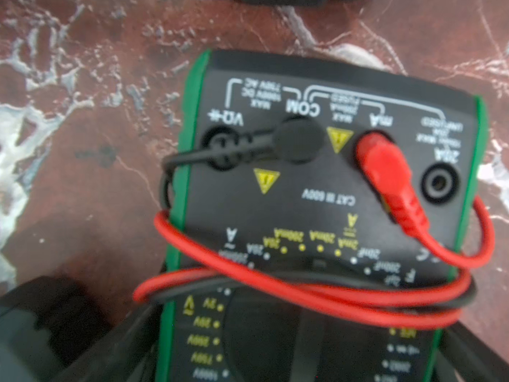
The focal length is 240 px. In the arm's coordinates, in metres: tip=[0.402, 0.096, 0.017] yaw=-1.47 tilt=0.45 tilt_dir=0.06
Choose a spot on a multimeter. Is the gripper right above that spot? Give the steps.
Multimeter: pixel (282, 215)
Spot straight below the gripper: (288, 300)
Gap right in the image ~ -0.003 m
Gap up in the image ~ 0.038 m
Image right, in the arm's axes = (cos(yaw), sin(yaw)) = (cos(-1.47), sin(-1.47)) = (0.101, -0.995)
Image up, in the arm's axes = (-sin(yaw), cos(yaw)) = (0.995, 0.101)
Move = gap right * image right + gap up * image up = -0.003 * (0.101, -0.995) + 0.038 * (0.995, 0.101) = (0.038, 0.007) m
New position = tip + move = (0.402, 0.096) + (0.038, 0.007) = (0.440, 0.103) m
Length of the move = sqrt(0.038**2 + 0.007**2) = 0.039 m
Lined up (within 0.02 m)? 0.039 >= 0.02, so no
